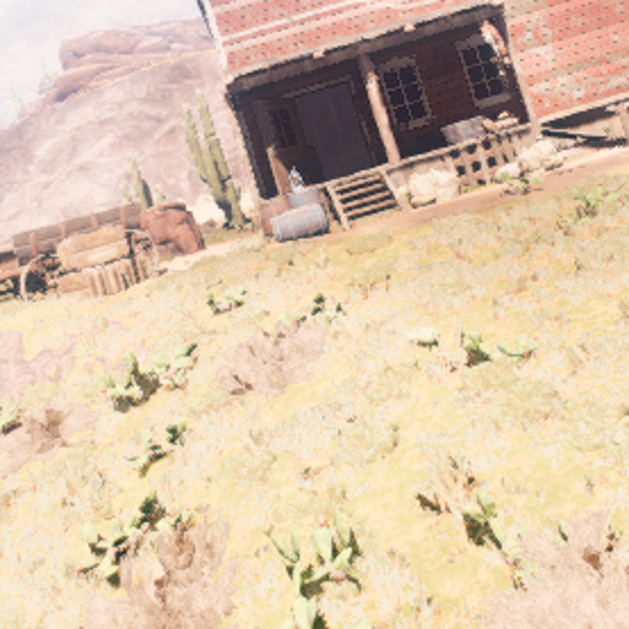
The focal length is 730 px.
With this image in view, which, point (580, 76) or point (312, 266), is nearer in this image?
point (312, 266)

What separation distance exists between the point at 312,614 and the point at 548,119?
49.1ft

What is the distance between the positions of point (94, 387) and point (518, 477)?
622 cm

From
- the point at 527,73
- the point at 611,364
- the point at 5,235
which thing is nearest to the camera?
the point at 611,364

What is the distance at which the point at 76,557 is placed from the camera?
7.19 meters

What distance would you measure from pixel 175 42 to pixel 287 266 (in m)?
55.7

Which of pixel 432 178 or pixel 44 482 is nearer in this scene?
pixel 44 482

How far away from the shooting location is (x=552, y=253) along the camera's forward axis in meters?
8.73

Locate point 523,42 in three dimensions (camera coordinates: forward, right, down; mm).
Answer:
(16897, 5072, -6643)

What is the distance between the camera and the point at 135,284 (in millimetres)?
13234

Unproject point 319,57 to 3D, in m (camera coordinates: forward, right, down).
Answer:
(14.44, 0.10, -5.39)

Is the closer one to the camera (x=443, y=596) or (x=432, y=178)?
(x=443, y=596)

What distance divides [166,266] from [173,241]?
221 centimetres

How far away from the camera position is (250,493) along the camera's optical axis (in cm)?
686

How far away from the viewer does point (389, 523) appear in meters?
5.89

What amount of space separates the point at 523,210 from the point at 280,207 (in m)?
5.35

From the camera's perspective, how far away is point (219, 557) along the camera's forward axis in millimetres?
5772

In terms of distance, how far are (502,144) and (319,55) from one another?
440 cm

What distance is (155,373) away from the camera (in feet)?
30.9

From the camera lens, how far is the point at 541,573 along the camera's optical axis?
14.7 feet

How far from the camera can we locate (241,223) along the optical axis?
23961 millimetres

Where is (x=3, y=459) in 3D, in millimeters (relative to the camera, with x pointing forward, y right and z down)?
(9460, -3900, 1714)

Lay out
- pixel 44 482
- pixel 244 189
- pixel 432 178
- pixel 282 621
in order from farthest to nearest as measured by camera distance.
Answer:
pixel 244 189 → pixel 432 178 → pixel 44 482 → pixel 282 621
